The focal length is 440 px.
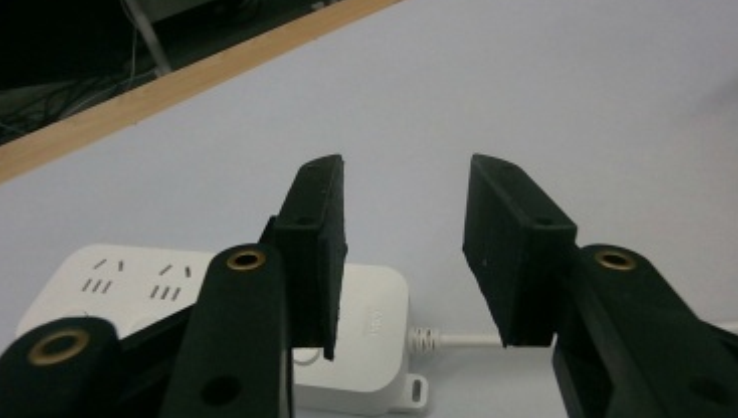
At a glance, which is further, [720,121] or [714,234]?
[720,121]

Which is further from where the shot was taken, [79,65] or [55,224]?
[79,65]

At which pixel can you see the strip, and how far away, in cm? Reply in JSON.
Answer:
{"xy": [131, 288], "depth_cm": 24.1}

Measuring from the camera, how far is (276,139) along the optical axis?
0.366m

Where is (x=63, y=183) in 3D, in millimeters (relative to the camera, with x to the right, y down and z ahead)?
(-249, -20, 357)

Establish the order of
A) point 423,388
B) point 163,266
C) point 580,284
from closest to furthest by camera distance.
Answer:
point 580,284 → point 423,388 → point 163,266

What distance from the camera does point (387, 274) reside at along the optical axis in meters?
0.231

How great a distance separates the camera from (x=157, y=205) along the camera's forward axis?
328 millimetres

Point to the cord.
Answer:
(459, 338)

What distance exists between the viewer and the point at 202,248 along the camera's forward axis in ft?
0.973

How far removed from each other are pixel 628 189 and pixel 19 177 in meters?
0.475

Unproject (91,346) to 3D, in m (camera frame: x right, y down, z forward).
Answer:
(-0.037, 0.018, 0.058)

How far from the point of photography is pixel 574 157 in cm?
31.8

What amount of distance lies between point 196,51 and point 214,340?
196.6 cm

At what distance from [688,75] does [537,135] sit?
0.159 m

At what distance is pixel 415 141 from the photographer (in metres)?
0.348

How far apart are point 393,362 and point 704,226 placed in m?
0.218

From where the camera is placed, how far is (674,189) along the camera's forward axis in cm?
28.8

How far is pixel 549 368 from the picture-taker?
0.219m
